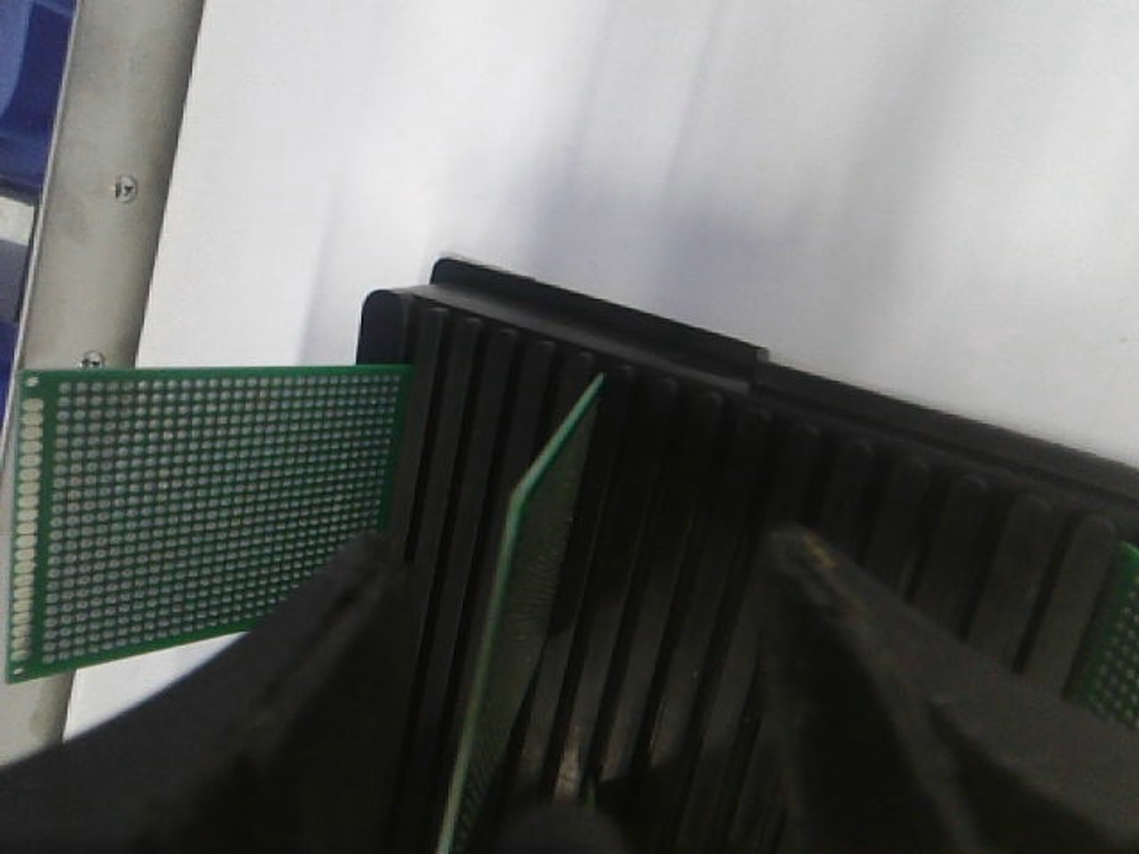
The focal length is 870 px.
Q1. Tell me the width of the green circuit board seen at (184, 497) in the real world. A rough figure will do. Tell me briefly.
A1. roughly 7 cm

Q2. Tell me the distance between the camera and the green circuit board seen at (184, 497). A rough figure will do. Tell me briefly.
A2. Looks like 17 cm.

